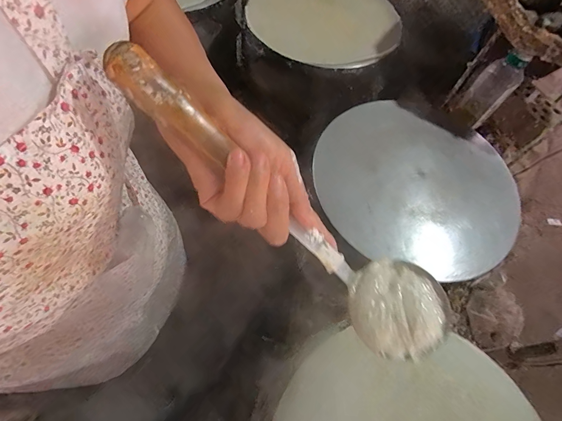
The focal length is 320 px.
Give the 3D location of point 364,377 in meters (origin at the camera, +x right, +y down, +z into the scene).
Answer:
(0.112, 0.225, 0.429)

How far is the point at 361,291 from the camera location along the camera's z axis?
0.313 metres

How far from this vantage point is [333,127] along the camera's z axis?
60.7cm

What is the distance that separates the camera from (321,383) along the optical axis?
17.15 inches

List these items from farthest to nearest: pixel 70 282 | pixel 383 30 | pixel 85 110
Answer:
pixel 383 30 → pixel 70 282 → pixel 85 110

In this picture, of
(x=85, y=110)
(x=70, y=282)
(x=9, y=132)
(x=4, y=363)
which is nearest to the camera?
(x=9, y=132)

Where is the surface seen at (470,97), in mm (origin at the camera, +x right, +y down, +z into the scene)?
(452, -270, 763)

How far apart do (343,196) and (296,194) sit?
1.017ft

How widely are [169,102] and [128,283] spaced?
0.981 feet

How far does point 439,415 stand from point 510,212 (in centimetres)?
35.6

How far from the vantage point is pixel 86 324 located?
0.414m

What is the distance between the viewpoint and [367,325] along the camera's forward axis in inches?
11.87

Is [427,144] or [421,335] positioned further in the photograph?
[427,144]

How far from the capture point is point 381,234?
0.529 m

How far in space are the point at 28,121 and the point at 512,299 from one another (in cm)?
170.5

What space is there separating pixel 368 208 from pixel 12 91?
1.583 ft

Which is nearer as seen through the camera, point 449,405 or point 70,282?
point 70,282

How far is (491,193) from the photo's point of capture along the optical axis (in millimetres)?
577

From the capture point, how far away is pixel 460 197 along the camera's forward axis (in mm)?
569

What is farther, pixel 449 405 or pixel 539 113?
pixel 539 113

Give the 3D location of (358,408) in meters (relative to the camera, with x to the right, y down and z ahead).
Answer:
(0.100, 0.256, 0.414)

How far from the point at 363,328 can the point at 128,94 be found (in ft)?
0.893

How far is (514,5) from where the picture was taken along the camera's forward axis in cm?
52.4
